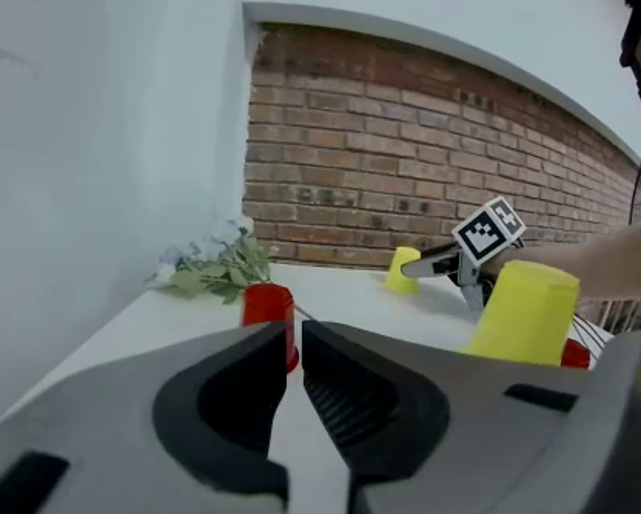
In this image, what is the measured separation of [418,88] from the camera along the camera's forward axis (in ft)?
2.026

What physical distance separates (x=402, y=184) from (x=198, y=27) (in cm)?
72.1

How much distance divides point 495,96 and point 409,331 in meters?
0.944

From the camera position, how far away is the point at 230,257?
35.5cm

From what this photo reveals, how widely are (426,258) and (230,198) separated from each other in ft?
1.588

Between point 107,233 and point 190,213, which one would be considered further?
point 190,213

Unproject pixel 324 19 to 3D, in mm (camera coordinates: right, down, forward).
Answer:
(33, -644, 437)

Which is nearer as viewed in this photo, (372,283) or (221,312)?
(221,312)

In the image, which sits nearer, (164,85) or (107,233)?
(107,233)

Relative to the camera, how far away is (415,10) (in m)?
0.407

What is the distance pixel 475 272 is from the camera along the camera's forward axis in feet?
1.070

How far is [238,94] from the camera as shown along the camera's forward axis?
1.607 ft

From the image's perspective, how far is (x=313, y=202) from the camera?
68.2 centimetres

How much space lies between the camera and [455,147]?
0.695m

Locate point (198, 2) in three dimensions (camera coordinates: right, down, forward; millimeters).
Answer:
(-274, -582, 290)

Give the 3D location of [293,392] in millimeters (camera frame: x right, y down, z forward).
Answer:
(-22, 129, 210)

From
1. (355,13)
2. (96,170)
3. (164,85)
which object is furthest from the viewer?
(355,13)

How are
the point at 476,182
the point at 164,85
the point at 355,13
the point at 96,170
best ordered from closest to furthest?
the point at 96,170 → the point at 164,85 → the point at 355,13 → the point at 476,182

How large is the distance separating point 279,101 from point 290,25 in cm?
27.0

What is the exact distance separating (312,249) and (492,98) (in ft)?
2.915

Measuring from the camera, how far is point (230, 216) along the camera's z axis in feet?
1.951

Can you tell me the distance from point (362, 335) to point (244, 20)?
752 millimetres

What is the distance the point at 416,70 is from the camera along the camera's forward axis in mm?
597
